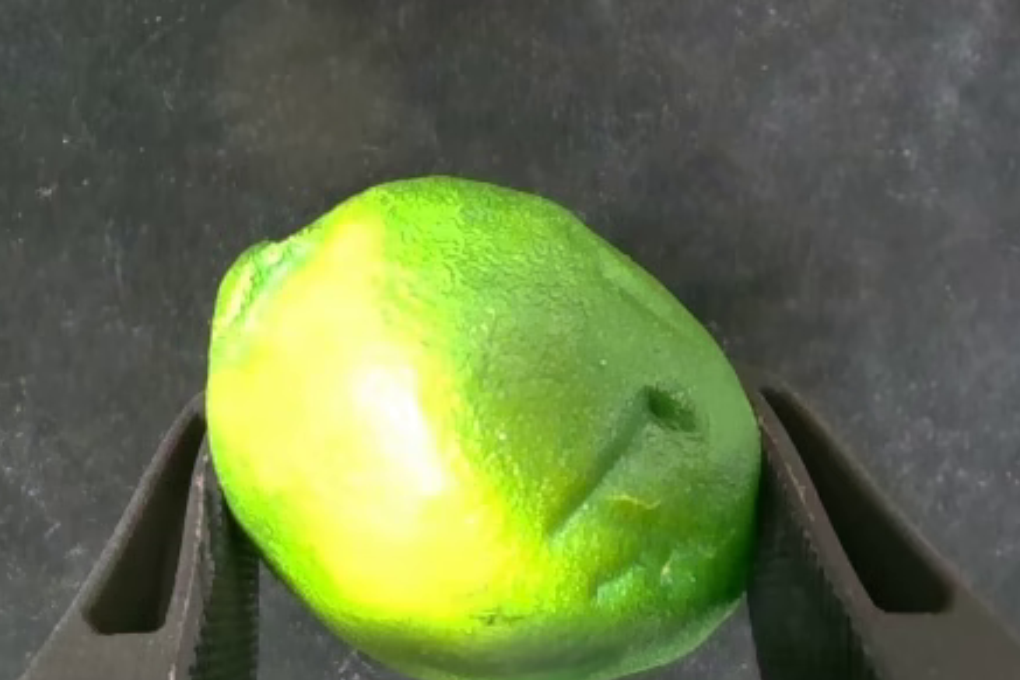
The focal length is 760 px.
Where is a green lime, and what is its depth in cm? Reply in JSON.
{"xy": [484, 433], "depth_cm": 7.5}
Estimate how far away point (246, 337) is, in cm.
8.5
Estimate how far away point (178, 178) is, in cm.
11.9
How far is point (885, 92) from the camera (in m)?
0.137
